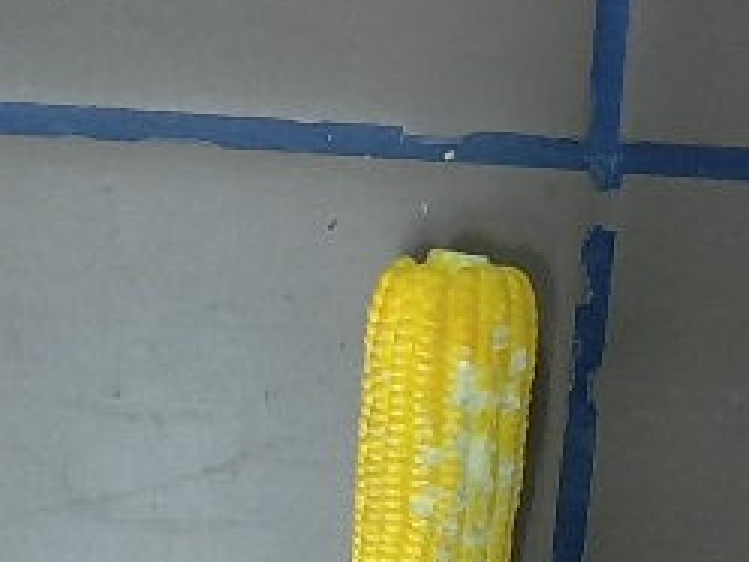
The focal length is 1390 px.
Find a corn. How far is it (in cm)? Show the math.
Position in the image: (452, 320)
Edges: (352, 532), (508, 545)
Size in the image = √((508 - 352)² + (545 - 532)²) = 157 px
Physical size ≈ 4.8 cm
Depth = focal length · physical size / size in the image = 1390 · 4.8 / 157 = 42.5 cm
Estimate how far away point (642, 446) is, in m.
0.46
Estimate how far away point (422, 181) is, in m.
0.44
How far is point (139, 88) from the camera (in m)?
0.44
